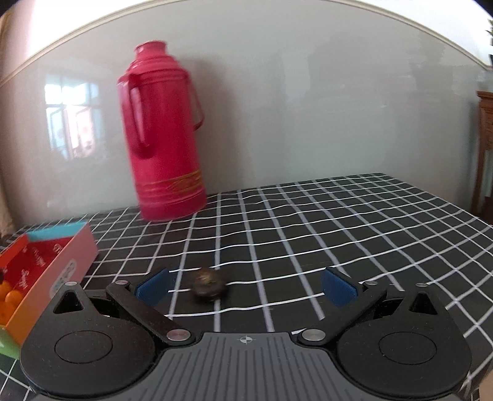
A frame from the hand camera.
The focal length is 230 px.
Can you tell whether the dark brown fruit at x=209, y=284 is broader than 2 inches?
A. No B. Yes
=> A
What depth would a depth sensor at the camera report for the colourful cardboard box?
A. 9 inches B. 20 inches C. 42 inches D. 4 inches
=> A
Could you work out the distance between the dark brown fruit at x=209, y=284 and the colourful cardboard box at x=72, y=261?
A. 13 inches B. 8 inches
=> B
